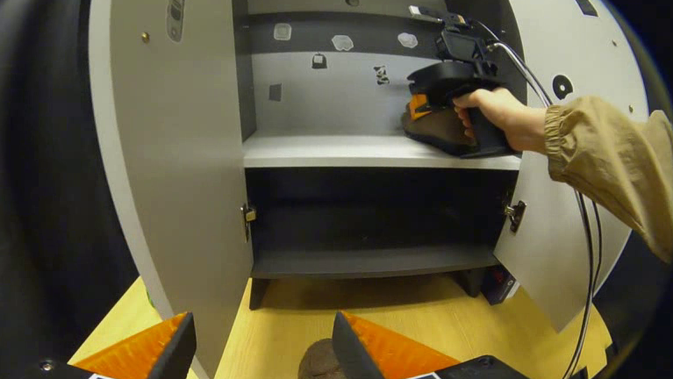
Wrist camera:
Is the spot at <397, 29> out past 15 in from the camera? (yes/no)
Yes
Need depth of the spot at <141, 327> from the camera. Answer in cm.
~38.3 cm
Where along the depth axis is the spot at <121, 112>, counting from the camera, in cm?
~10.2 cm
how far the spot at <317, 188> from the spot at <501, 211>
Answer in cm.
~42.5 cm
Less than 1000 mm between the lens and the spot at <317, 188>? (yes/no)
Yes
